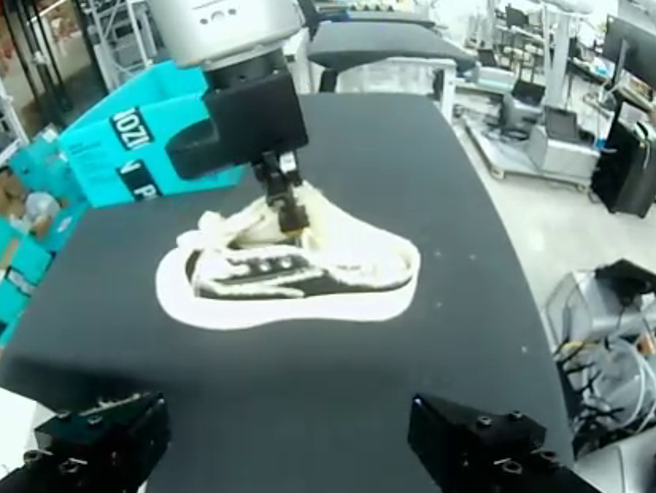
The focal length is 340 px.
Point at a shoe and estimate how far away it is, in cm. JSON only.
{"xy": [234, 274], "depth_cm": 28.1}
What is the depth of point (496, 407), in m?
0.237
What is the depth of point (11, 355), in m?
0.347
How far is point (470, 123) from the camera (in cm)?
188.9
